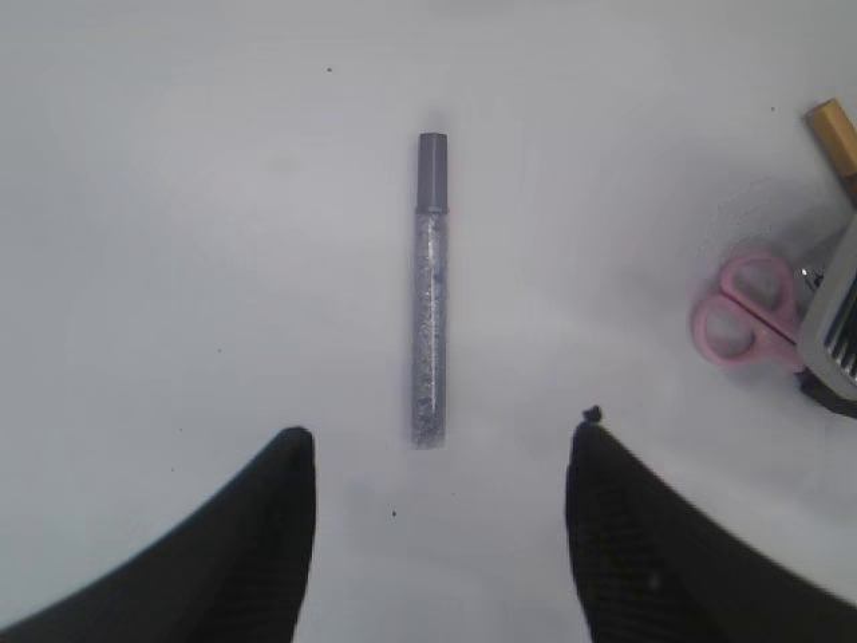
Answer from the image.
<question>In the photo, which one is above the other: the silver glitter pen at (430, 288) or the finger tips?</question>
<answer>the silver glitter pen at (430, 288)</answer>
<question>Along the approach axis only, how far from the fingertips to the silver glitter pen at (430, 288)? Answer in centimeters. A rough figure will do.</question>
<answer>15 cm</answer>
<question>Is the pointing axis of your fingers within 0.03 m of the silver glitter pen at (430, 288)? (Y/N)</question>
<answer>Y</answer>
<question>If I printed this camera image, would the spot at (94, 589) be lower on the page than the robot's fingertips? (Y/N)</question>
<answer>Y</answer>
